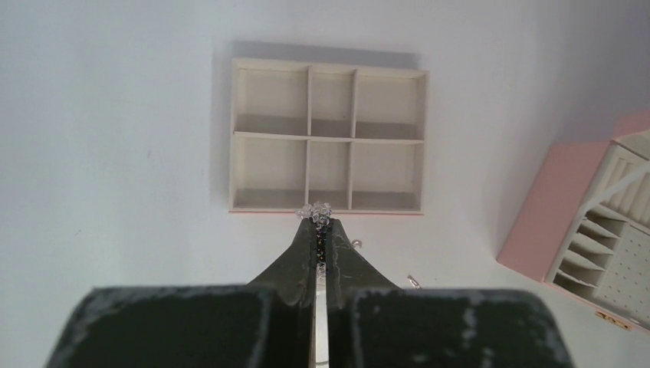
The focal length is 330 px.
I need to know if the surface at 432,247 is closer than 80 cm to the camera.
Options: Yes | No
Yes
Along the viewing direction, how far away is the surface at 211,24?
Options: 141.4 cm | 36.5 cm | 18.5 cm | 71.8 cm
36.5 cm
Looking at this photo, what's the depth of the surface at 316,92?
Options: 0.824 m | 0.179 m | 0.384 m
0.384 m
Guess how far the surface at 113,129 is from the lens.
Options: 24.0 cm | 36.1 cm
36.1 cm
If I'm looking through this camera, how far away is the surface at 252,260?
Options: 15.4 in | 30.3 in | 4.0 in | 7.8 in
15.4 in
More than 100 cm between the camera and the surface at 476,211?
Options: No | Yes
No
